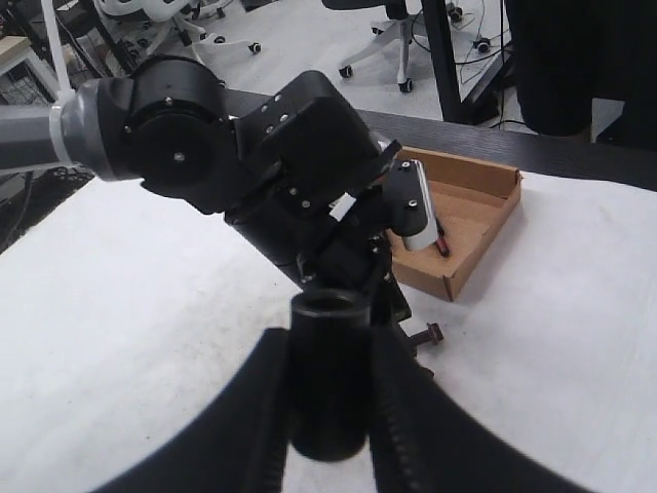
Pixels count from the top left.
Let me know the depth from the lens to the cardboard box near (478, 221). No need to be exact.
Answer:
54 cm
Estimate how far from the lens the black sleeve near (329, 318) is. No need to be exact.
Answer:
11 cm
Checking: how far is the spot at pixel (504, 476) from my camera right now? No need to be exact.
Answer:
6 cm
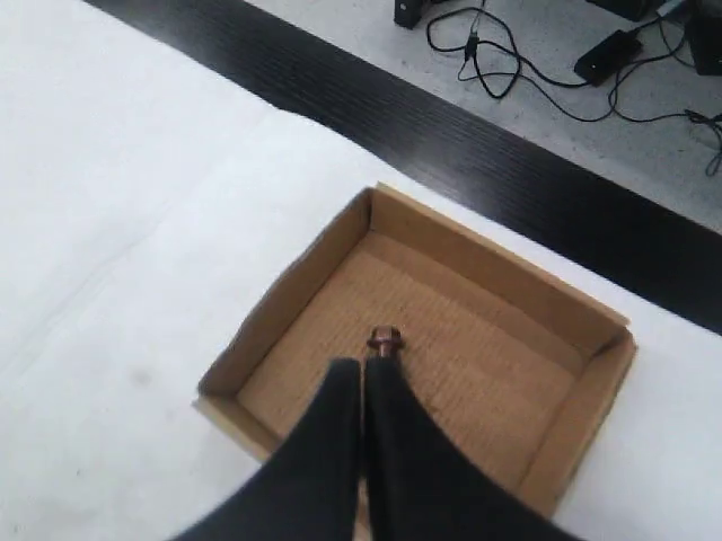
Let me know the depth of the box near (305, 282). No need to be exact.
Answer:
30 cm
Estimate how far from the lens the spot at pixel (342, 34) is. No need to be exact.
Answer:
141 cm
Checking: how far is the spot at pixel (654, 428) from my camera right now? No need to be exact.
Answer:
29 cm
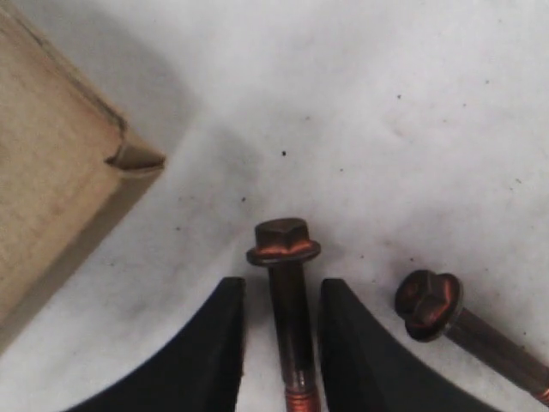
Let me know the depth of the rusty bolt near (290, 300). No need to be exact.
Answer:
12 cm
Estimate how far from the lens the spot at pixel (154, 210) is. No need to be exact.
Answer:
13 cm
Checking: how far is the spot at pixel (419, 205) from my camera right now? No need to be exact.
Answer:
13 cm
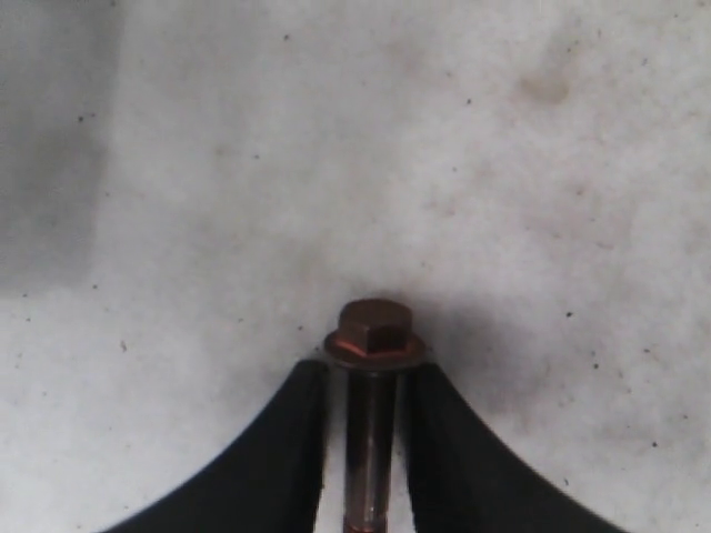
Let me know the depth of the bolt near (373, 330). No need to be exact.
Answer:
11 cm
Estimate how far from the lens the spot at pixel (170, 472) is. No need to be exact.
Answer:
13 cm
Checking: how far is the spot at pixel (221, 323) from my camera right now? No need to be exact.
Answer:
12 cm
